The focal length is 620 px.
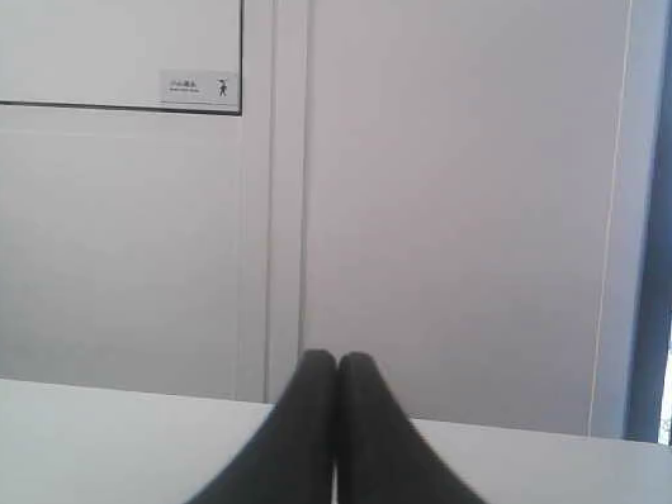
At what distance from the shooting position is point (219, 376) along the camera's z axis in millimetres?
1112

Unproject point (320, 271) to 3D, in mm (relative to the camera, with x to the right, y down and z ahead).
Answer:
(-27, 33, 1066)

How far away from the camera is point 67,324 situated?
1120 mm

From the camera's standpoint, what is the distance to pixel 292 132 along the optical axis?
1032 mm

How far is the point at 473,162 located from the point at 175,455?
2.100 ft

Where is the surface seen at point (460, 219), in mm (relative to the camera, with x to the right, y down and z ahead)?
(207, -54, 1033)

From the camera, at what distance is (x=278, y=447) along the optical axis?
0.080 m

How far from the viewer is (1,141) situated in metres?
1.072

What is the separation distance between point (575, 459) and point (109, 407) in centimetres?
53.2

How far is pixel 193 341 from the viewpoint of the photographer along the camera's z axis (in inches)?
43.55

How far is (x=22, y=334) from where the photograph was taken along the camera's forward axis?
113.0cm

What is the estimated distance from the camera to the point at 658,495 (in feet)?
1.959

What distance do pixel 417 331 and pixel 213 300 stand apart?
1.170ft

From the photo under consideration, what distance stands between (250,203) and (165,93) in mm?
230

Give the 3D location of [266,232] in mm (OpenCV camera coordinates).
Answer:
(-118, -34, 1063)

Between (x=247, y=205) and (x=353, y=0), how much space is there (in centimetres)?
37.4

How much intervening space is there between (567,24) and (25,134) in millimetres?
906

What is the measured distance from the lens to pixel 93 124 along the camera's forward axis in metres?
1.056
